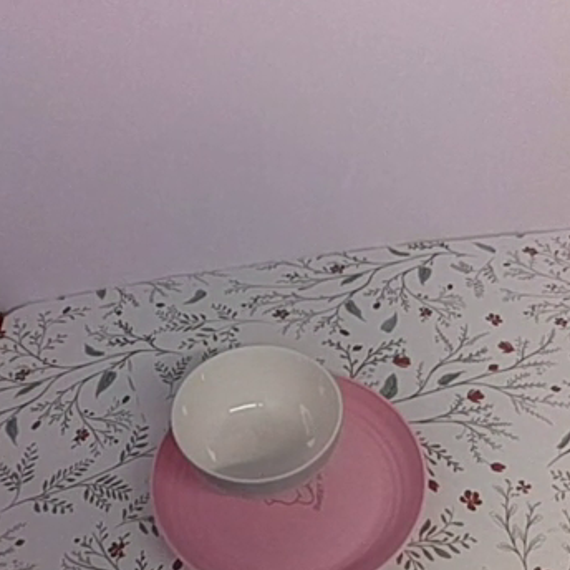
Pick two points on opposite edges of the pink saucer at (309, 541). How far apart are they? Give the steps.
Real size ≈ 19.0 cm
Edges: (168, 539), (421, 456)
Apparent size = √((421 - 168)² + (539 - 456)²) = 266 px
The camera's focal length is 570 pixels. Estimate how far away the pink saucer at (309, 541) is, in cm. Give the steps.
Distance from the camera = focal length × real size / apparent size = 570 × 19.0 / 266 = 40.7 cm
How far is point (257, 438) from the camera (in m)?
0.41
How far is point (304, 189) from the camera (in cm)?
55.5
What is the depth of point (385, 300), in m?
0.56
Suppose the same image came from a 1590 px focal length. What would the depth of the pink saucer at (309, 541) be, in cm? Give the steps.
Distance from the camera = focal length × real size / apparent size = 1590 × 19.0 / 266 = 113.6 cm
